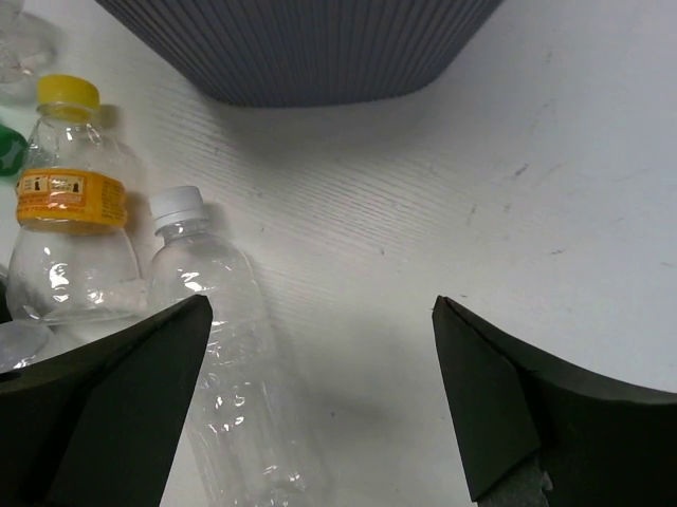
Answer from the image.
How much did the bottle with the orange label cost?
I can't tell from the photo.
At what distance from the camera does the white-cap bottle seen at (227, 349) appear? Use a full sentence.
The z-distance from the camera to the white-cap bottle seen at (227, 349) is 280mm.
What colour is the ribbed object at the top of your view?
Dark grey.
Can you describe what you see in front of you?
I see clear plastic bottles lying on the left of a pale surface, a dark grey ribbed object at the top, and two black gripper fingers at the bottom.
